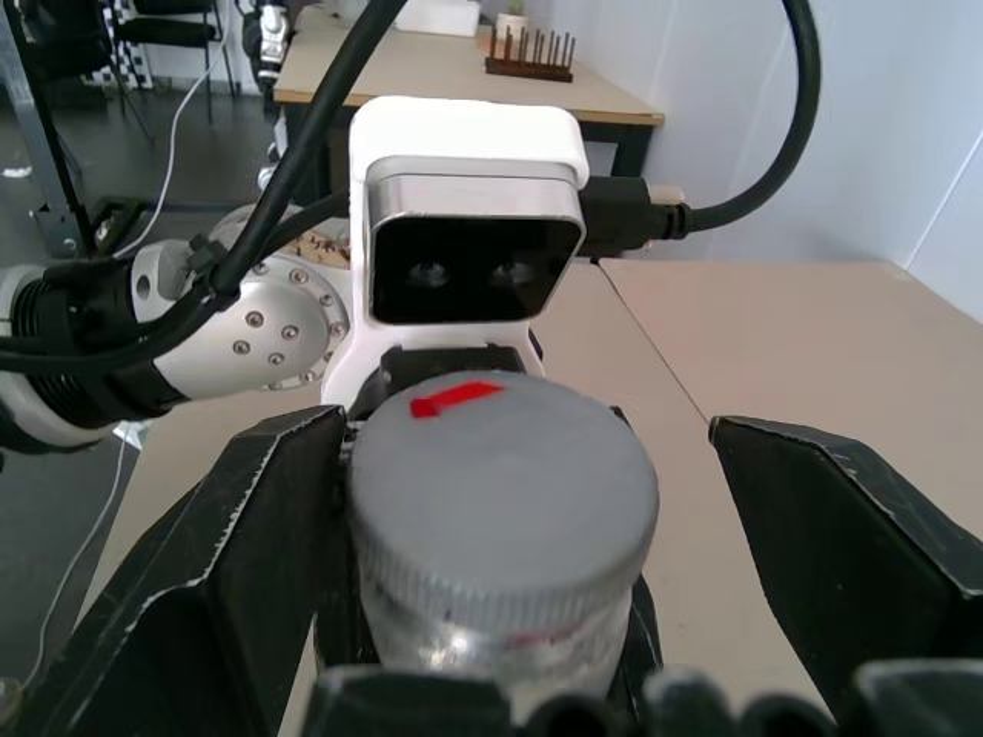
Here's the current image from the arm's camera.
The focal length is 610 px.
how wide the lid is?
About 4.3 cm.

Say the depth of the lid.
About 8.6 cm.

